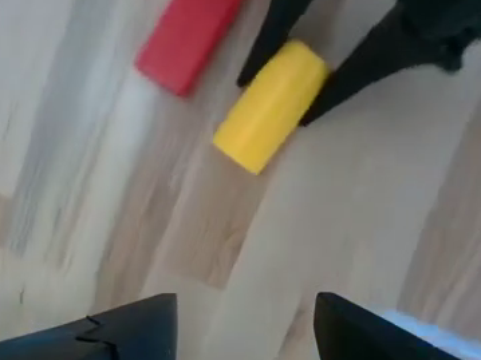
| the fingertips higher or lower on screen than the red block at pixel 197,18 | lower |
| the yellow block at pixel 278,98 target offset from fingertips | 0.9 in right, 1.9 in up, 4.6 in forward |
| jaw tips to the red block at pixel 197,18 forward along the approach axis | 5.7 in |
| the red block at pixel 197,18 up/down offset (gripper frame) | 3.4 in up |
